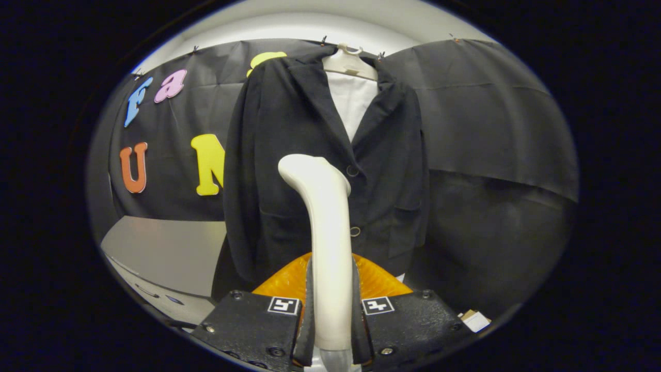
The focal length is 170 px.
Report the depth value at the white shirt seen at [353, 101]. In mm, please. ~264 mm
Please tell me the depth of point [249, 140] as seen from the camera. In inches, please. ~9.4 in
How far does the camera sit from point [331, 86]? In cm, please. ~24.7 cm
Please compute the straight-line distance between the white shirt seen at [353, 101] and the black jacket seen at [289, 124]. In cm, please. ~13.1 cm
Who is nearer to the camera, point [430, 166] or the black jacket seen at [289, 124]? the black jacket seen at [289, 124]
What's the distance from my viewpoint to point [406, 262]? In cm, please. ~34.4 cm
